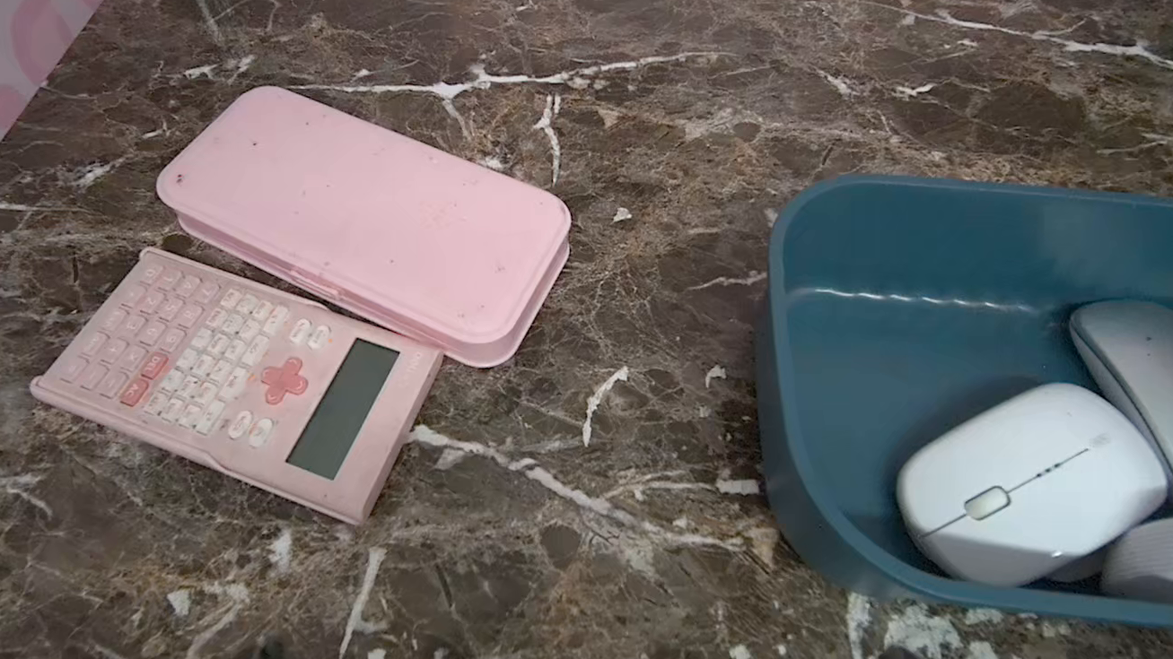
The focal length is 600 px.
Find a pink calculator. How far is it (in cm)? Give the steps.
Location: (212, 365)
Endpoints: (200, 462), (270, 288)
Apparent size = √((270 - 200)² + (462 - 288)²) = 188 px
Actual size ≈ 8.0 cm
Distance = focal length × actual size / apparent size = 600 × 8.0 / 188 = 25.5 cm
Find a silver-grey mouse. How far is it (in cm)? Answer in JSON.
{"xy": [1169, 376], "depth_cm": 26.2}
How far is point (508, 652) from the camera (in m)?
0.229
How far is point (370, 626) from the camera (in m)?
0.232
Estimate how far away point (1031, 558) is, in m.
0.224
